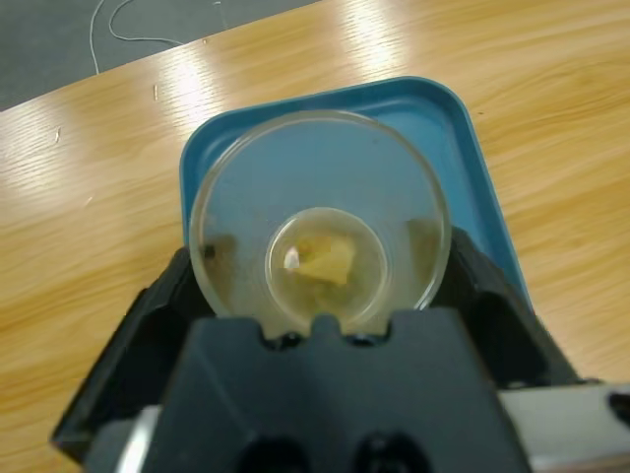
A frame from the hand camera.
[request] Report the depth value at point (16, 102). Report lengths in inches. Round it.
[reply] 46in
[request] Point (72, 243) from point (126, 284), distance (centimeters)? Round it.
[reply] 5cm
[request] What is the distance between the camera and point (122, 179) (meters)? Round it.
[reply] 0.19m
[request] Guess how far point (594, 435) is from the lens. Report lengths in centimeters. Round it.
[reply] 4cm
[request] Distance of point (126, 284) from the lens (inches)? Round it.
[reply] 7in
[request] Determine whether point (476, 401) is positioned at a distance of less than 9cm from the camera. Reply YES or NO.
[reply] YES
